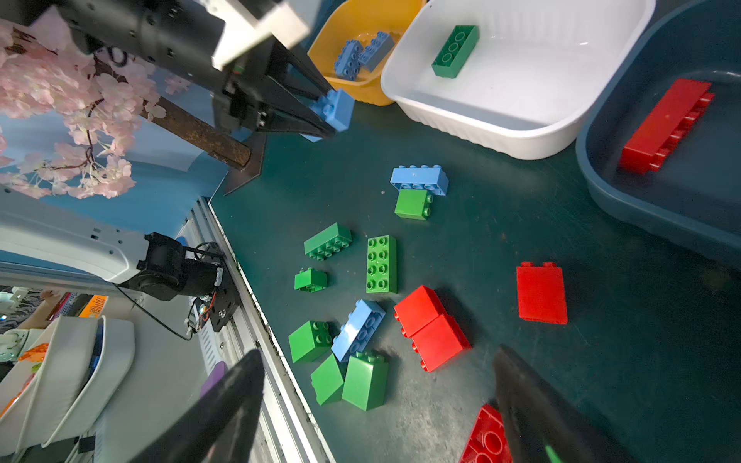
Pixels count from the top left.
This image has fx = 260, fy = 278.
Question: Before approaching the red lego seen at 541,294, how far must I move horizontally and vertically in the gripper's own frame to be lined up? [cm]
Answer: 13.6 cm right / 5.9 cm down

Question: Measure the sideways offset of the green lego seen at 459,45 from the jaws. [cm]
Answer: 12.3 cm right

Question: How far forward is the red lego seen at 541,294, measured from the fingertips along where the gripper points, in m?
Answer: approx. 0.093 m

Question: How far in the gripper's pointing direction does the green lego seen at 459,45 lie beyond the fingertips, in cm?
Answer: approx. 34.8 cm

